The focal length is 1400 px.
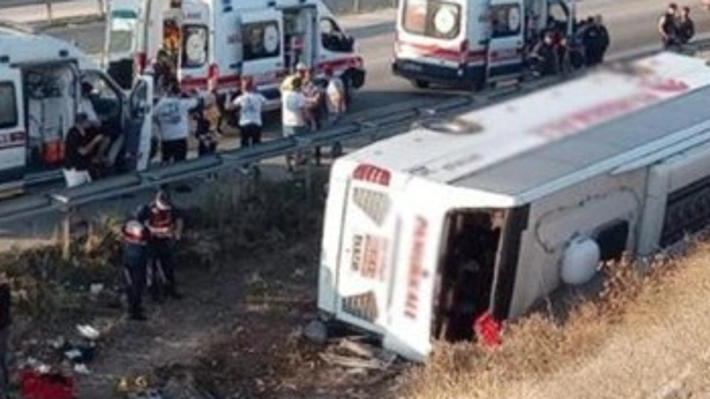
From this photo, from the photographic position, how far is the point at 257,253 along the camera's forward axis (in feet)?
57.1

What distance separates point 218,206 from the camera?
17.8 meters

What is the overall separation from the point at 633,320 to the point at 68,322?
5830 mm

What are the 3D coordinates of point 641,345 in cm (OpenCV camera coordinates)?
(239, 122, 1192)

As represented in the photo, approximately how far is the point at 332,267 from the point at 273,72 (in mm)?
8332

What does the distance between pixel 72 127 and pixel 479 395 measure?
8.11m

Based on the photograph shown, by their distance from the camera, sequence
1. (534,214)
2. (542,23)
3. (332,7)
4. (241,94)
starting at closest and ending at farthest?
(534,214), (241,94), (542,23), (332,7)

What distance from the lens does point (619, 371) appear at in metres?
11.1

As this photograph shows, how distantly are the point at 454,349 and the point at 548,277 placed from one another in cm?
139

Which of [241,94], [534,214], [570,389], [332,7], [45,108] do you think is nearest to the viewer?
[570,389]

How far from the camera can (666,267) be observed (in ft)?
49.5

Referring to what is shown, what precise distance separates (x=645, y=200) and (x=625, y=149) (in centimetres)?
72

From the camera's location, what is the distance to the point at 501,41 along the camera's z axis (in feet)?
84.6

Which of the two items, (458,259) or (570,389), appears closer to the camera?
(570,389)

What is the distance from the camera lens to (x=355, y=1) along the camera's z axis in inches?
1406

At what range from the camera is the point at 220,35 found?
21.5 m

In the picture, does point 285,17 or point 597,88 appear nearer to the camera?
point 597,88

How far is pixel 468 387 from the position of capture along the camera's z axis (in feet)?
40.3

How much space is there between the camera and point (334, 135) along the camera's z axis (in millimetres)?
19131

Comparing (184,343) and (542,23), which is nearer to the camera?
(184,343)

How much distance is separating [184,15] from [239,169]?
161 inches

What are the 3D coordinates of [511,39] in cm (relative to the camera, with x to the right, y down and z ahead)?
(286, -293, 2597)

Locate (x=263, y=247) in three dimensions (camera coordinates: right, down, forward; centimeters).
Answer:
(-115, 60, 1757)
